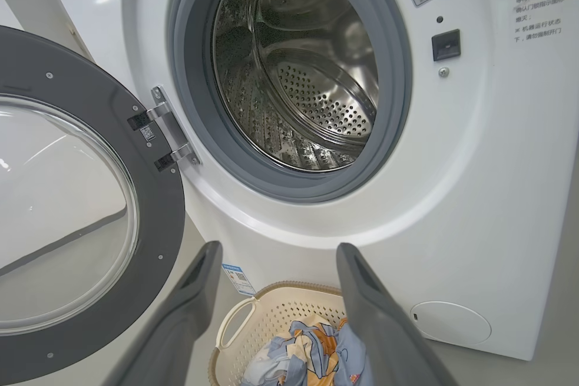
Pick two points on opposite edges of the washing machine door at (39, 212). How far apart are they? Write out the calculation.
Actual size ≈ 46.3 cm
Opposite edges: (39, 36), (39, 376)
Size in the image = 376 − 36 = 340 px
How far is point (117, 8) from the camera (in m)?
0.368
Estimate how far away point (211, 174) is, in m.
0.507
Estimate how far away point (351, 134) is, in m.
0.663
